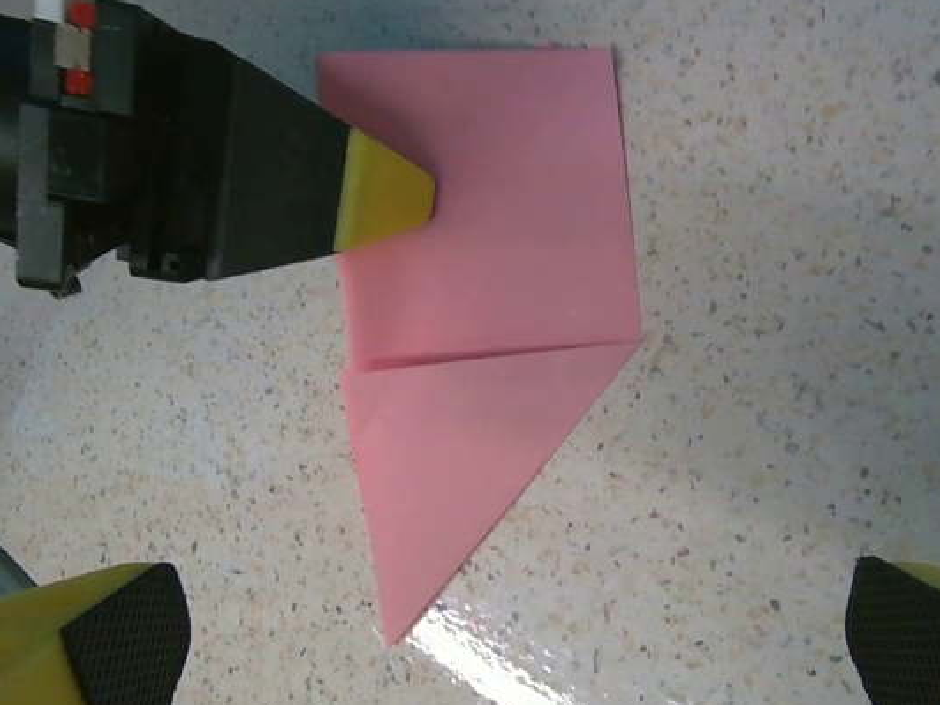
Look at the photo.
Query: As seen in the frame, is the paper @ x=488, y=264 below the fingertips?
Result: no
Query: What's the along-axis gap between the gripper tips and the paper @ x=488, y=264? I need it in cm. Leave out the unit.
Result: 15.2
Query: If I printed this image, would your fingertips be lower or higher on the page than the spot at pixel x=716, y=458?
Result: lower
